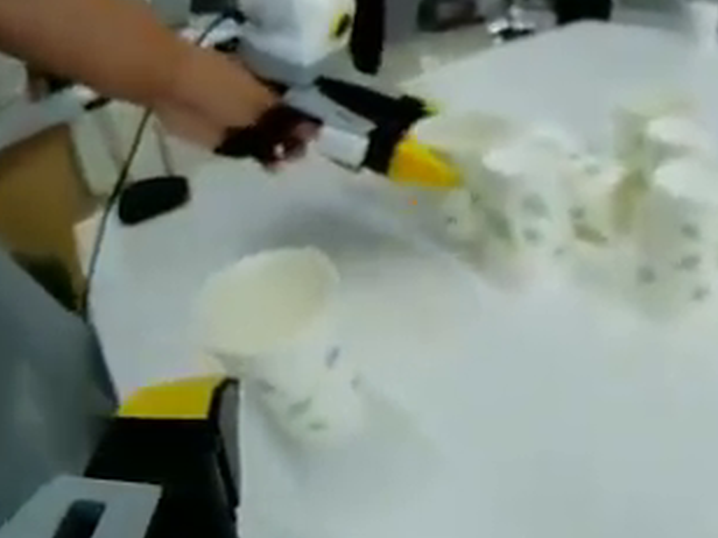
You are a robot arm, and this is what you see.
whats closer to the camera the point at (616,357) or the point at (320,105)
Answer in a sentence.
Answer: Between the point at (616,357) and the point at (320,105), the lens is nearest to the point at (616,357).
please estimate depth for the point at (511,320)
Answer in a sentence.
Answer: The point at (511,320) sits 28.6cm from the camera.
quick check: the point at (681,357) or the point at (528,520) closer to cam? Answer in a sentence.
Answer: Out of the point at (681,357) and the point at (528,520), closest to the camera is the point at (528,520).
Need depth of the point at (497,299) from the camera. Answer in a sentence.
Answer: The camera sees the point at (497,299) at a depth of 30.5cm.
i need the depth for the point at (113,33)
Answer in a sentence.
Answer: The camera is separated from the point at (113,33) by 29.3cm.
